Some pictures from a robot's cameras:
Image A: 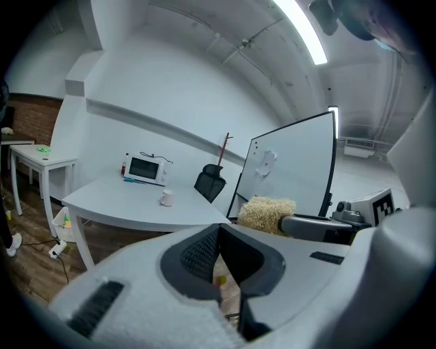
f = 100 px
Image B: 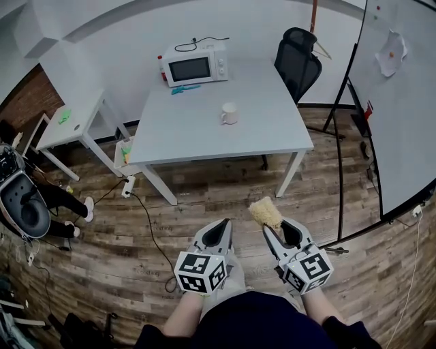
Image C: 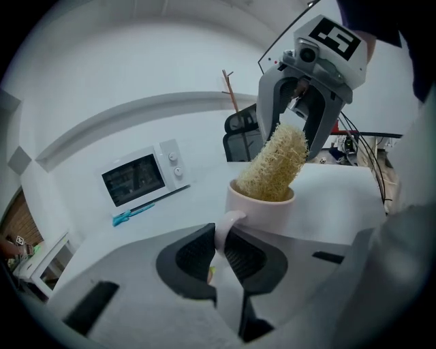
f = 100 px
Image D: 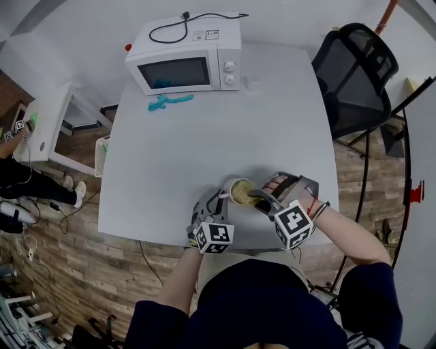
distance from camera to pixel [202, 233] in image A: 8.8 centimeters
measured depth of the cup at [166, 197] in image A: 60.8 centimeters
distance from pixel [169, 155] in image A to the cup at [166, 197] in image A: 94.5 centimeters
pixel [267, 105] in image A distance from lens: 209.9 centimeters
